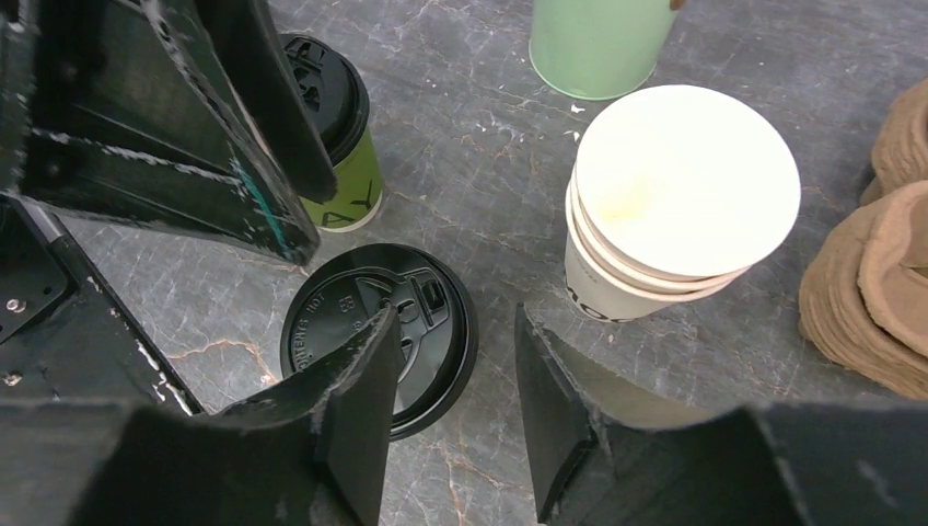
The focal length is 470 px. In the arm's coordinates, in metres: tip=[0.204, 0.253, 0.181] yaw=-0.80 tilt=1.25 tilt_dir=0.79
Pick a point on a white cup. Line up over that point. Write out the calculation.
White cup: at (610, 289)
Going straight down, the gripper lands at: (467, 351)
Gap right in the picture ~ 0.069 m
Gap up in the picture ~ 0.034 m
Picture right, in the arm's axes = (cos(yaw), sin(yaw)) = (cos(-0.80), sin(-0.80)) = (0.697, -0.717)
Picture up, in the arm's axes = (-sin(yaw), cos(yaw)) = (0.717, 0.697)
Move = gap right * picture right + gap up * picture up = 0.069 * (0.697, -0.717) + 0.034 * (0.717, 0.697) = (0.072, -0.026) m
Goal = tip + move = (0.204, 0.253) + (0.072, -0.026) = (0.276, 0.227) m
Length of the move = sqrt(0.072**2 + (-0.026)**2) = 0.077 m
Lined up already (within 0.02 m)? 0.077 >= 0.02, so no
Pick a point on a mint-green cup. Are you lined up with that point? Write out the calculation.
Mint-green cup: at (598, 37)
Going straight down, the gripper lands at: (467, 351)
Gap right in the picture ~ 0.088 m
Gap up in the picture ~ 0.223 m
Picture right, in the arm's axes = (cos(yaw), sin(yaw)) = (cos(-0.80), sin(-0.80)) = (0.697, -0.717)
Picture up, in the arm's axes = (-sin(yaw), cos(yaw)) = (0.717, 0.697)
Move = gap right * picture right + gap up * picture up = 0.088 * (0.697, -0.717) + 0.223 * (0.717, 0.697) = (0.221, 0.092) m
Goal = tip + move = (0.204, 0.253) + (0.221, 0.092) = (0.425, 0.345) m
Length of the move = sqrt(0.221**2 + 0.092**2) = 0.239 m
Lined up (within 0.02 m)? 0.239 >= 0.02, so no
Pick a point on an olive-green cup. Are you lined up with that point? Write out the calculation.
Olive-green cup: at (329, 82)
Going straight down, the gripper lands at: (467, 351)
Gap right in the picture ~ -0.073 m
Gap up in the picture ~ 0.143 m
Picture right, in the arm's axes = (cos(yaw), sin(yaw)) = (cos(-0.80), sin(-0.80)) = (0.697, -0.717)
Picture up, in the arm's axes = (-sin(yaw), cos(yaw)) = (0.717, 0.697)
Move = gap right * picture right + gap up * picture up = -0.073 * (0.697, -0.717) + 0.143 * (0.717, 0.697) = (0.052, 0.152) m
Goal = tip + move = (0.204, 0.253) + (0.052, 0.152) = (0.256, 0.405) m
Length of the move = sqrt(0.052**2 + 0.152**2) = 0.161 m
Lined up (within 0.02 m)? 0.161 >= 0.02, so no
